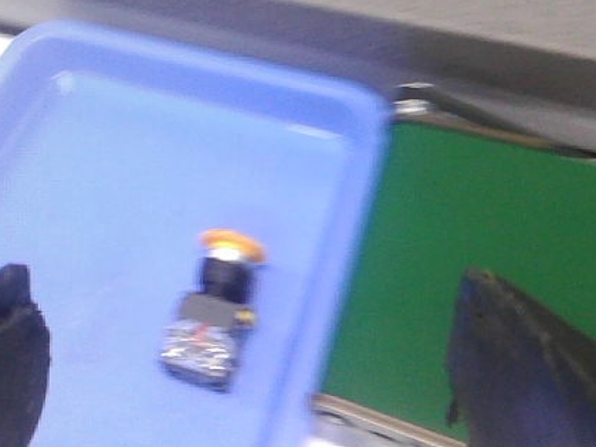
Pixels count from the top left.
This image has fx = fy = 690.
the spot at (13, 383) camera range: 3.7 in
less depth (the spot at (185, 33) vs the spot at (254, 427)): The spot at (254, 427)
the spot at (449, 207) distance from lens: 13.5 in
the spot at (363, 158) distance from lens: 15.6 in
